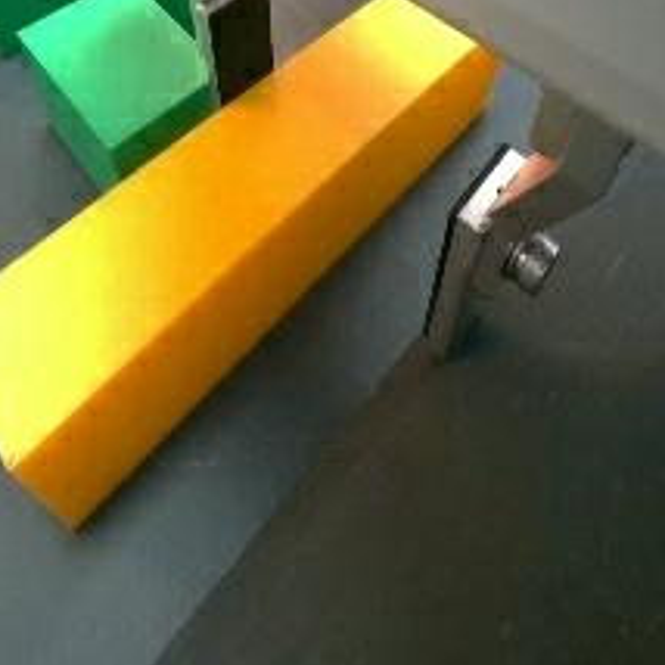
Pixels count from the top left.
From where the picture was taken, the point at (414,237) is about 18 cm away.
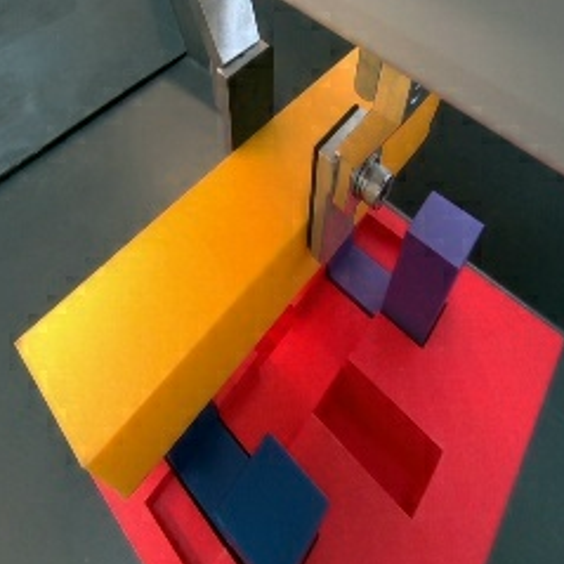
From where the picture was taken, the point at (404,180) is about 34 cm away.
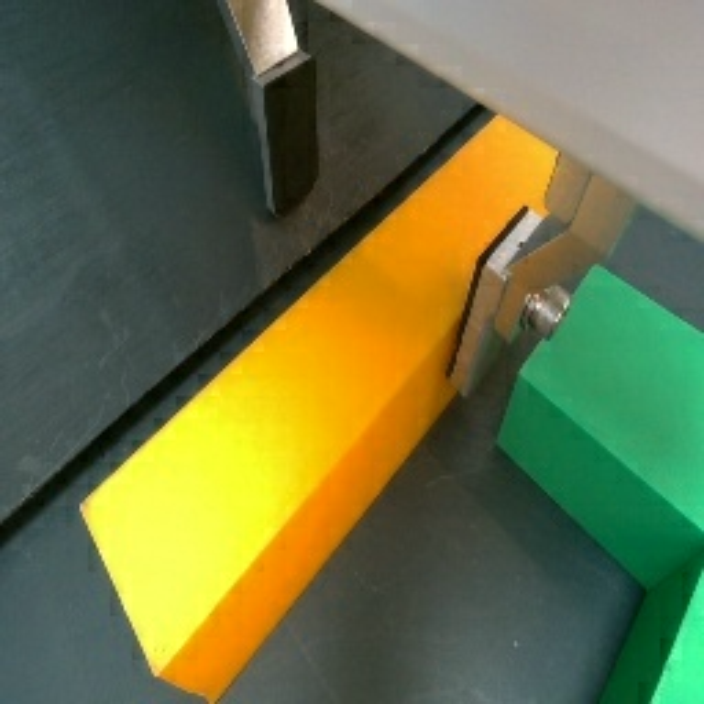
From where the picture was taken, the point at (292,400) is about 11 cm away.
